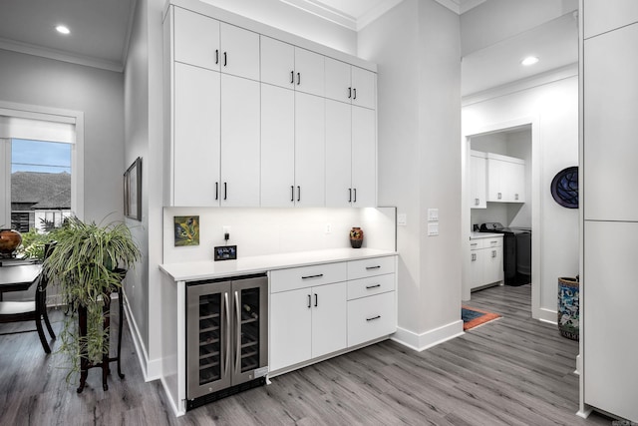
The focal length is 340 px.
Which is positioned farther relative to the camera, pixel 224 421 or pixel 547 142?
pixel 547 142

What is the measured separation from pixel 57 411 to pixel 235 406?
1.12 m

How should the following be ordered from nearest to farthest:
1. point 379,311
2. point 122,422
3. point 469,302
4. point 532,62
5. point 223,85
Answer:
1. point 122,422
2. point 223,85
3. point 379,311
4. point 532,62
5. point 469,302

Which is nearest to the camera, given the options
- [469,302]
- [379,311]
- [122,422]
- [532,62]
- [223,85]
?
[122,422]

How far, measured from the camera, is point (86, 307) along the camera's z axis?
2.35 meters

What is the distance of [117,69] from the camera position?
4781 mm

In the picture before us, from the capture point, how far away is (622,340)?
198cm

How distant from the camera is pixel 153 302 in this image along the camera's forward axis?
260 cm

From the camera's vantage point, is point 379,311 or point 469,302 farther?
point 469,302

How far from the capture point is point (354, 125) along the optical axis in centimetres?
334

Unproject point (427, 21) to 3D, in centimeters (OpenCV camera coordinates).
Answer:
(100, -178, 316)

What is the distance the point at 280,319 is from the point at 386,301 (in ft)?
3.79

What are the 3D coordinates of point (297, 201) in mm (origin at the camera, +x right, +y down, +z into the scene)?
(-187, -104, 2959)

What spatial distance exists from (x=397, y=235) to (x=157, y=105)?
237 centimetres

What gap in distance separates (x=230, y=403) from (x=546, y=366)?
2501 mm

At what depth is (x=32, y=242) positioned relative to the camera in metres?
3.90

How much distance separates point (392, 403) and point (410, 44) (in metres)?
3.00

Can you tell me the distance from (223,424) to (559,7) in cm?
396

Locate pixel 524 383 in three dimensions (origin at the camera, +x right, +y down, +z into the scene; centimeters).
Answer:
(152, 126, 251)

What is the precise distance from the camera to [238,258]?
2.93 metres

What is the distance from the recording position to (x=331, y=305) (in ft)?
9.20

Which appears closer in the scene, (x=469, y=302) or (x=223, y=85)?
(x=223, y=85)

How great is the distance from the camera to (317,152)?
3090 millimetres
